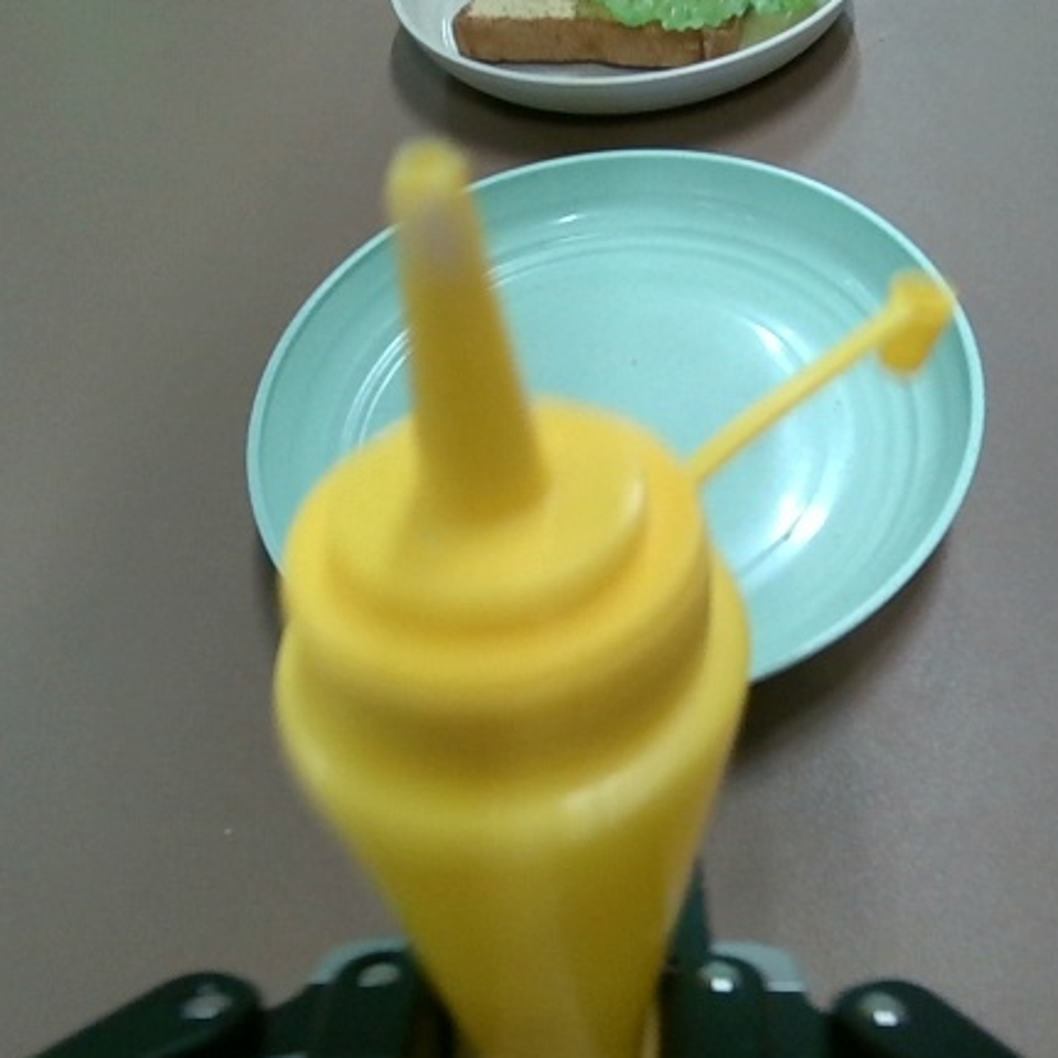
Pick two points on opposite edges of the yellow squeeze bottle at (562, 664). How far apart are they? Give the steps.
Physical span ≈ 4.7 cm
Opposite edges: (283, 594), (738, 709)
Span in pixels = √((738 − 283)² + (709 − 594)²) = 469 px
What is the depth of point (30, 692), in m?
0.252
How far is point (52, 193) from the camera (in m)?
0.373
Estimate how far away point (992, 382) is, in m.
0.281
